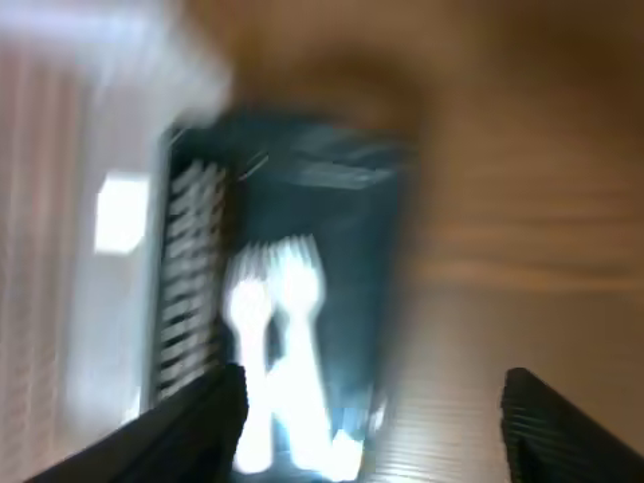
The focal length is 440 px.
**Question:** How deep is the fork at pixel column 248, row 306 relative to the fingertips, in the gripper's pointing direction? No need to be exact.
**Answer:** 171 millimetres

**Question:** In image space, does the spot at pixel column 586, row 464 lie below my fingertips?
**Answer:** yes

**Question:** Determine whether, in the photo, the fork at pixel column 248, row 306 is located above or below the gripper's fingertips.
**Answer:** above

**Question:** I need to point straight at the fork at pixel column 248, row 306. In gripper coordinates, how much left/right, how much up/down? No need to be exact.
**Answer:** left: 82 millimetres; down: 88 millimetres

